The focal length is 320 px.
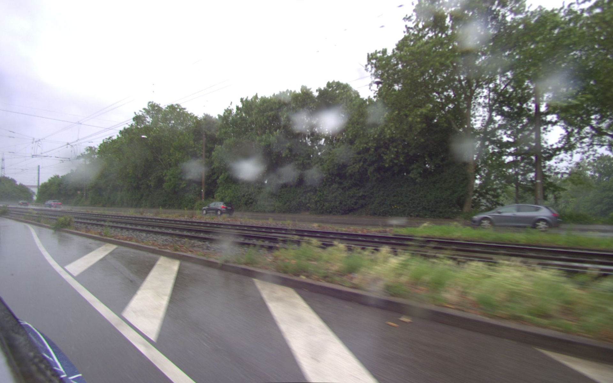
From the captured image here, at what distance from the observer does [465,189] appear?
80.0ft

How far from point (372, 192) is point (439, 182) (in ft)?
19.6

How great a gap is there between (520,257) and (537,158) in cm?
1914

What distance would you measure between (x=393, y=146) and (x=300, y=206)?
12293 mm

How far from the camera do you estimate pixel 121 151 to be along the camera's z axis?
2361 inches

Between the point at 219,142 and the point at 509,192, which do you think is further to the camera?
the point at 219,142

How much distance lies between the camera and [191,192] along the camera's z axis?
1927 inches

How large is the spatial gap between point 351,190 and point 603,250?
2301 centimetres

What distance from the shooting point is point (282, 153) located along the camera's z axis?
36460 millimetres

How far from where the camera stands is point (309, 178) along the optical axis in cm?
3301

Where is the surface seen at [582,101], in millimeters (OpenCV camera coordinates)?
(14210, -4364, 16111)

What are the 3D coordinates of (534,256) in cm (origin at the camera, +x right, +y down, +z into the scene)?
(555, 152, 758)

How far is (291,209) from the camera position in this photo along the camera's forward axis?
35.5 meters

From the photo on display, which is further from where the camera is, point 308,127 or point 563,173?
point 308,127

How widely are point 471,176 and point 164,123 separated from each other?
46.0m

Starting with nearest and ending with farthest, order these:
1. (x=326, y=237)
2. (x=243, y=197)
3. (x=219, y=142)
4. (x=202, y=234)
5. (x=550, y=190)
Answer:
1. (x=326, y=237)
2. (x=202, y=234)
3. (x=550, y=190)
4. (x=243, y=197)
5. (x=219, y=142)

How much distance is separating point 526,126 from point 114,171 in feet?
203

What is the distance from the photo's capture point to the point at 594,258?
7.96 metres

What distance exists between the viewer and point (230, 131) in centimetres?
4564

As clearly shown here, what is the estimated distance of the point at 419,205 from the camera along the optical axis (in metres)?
26.5

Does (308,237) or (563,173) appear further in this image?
(563,173)

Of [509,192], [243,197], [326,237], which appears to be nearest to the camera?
[326,237]

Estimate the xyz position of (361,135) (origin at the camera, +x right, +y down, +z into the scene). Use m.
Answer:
(5.28, -4.75, 28.29)
